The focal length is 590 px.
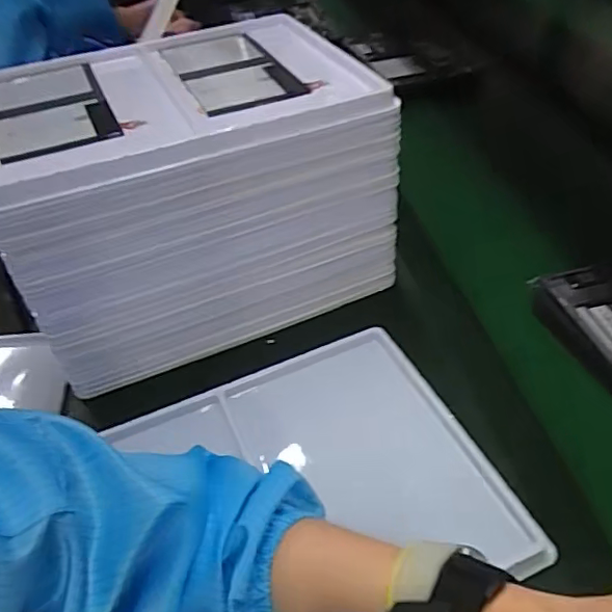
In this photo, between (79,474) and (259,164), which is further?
(259,164)

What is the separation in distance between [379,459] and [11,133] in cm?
39.1

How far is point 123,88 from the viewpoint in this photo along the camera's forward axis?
56.0 centimetres

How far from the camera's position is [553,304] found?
0.55 meters

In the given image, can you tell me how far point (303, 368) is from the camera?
1.740ft

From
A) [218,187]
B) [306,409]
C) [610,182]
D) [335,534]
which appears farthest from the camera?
[610,182]

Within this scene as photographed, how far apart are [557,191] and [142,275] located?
562mm

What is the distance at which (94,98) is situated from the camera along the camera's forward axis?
0.52m

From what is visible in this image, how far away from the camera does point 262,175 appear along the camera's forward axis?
0.47 m

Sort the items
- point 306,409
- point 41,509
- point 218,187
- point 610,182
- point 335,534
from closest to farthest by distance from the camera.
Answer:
point 41,509 → point 335,534 → point 218,187 → point 306,409 → point 610,182

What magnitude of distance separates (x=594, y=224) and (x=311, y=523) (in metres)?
0.66

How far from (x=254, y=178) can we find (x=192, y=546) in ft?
0.92

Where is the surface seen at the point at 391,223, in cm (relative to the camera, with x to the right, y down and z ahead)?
(8.1, -7.8, 56.3)

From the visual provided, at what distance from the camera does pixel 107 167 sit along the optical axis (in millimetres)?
424

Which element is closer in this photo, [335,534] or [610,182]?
[335,534]

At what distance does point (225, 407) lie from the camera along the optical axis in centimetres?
50.9

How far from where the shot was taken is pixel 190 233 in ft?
1.55

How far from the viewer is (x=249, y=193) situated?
479 mm

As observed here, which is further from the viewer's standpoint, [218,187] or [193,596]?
[218,187]

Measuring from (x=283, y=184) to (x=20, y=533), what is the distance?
1.048ft

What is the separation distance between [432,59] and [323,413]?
0.76 meters

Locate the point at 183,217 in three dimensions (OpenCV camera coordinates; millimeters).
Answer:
(-96, -69, 463)

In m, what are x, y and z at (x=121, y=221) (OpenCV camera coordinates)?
(-0.139, -0.063, 0.446)
